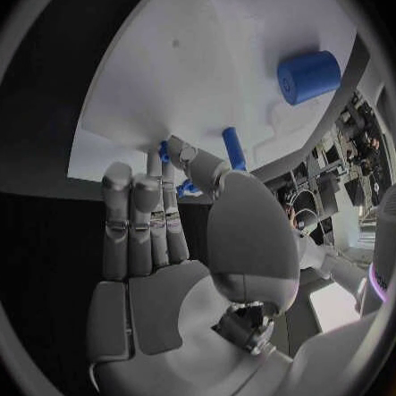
Q: Estimate how far from the lens the board at <203, 78> is. Answer in centimetres. Answer in a sentence.
A: In camera coordinates, the board at <203, 78> has a depth of 8 cm.
Q: How far off is the surface at <91, 146> from whoever took this picture? Answer in centimetres. Answer in a sentence.
A: The camera sees the surface at <91, 146> at a depth of 10 cm.
Q: From the camera's viewpoint, is the surface at <161, 89> closer in than the surface at <164, 124>?
A: Yes.
Q: Please report the distance between the lens and the surface at <208, 76>. Answer in centimetres. Answer in a sentence.
A: The distance between the camera and the surface at <208, 76> comes out to 8 cm.
Q: Depth to the surface at <270, 131>, please. Answer in centimetres. Answer in a sentence.
A: The camera is separated from the surface at <270, 131> by 17 cm.
Q: Less than 6 cm between the lens and the surface at <154, 113>?
A: No.
Q: distance from camera to the surface at <181, 177>? Answer in centimetres. Tell me briefly.
A: The surface at <181, 177> is at a depth of 25 cm.
Q: Give an estimate of the distance between the board at <203, 78> and the surface at <154, 113>. Answer in centimetres. Answer in a sentence.
A: The distance separating the board at <203, 78> and the surface at <154, 113> is roughly 5 cm.
